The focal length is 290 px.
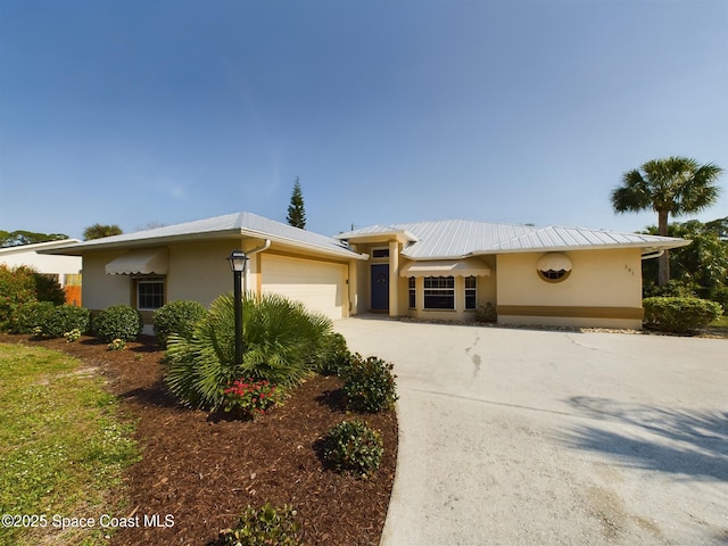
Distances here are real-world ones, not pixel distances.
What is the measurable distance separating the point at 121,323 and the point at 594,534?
1189 centimetres

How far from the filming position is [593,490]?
2.96 m

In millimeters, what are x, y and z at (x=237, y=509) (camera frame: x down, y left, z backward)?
(2157, 1159, -2629)

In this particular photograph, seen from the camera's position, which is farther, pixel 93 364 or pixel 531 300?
pixel 531 300

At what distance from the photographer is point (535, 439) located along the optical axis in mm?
3916

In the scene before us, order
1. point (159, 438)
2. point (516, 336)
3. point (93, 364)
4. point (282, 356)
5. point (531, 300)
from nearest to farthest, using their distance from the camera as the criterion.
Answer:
point (159, 438) < point (282, 356) < point (93, 364) < point (516, 336) < point (531, 300)

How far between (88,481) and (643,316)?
17327mm

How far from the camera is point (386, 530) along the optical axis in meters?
2.49

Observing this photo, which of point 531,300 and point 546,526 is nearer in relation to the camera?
point 546,526

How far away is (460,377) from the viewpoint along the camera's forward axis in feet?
21.3

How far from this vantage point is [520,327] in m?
13.3

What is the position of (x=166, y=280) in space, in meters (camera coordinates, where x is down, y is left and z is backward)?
(0.28, 7.54, -11.00)

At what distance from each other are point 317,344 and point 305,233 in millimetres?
10360

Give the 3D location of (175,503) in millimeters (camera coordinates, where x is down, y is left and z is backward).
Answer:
(2170, 1774, -2711)

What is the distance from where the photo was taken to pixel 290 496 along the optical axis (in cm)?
280

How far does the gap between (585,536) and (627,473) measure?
1335mm

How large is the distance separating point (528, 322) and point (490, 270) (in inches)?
119

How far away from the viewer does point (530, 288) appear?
44.5 ft

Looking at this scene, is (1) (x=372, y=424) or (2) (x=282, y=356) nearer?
(1) (x=372, y=424)

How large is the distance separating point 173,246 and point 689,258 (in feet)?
93.1

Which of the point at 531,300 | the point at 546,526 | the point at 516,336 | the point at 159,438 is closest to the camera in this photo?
the point at 546,526

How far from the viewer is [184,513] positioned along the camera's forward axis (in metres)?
2.60

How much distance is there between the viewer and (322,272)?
13906 millimetres
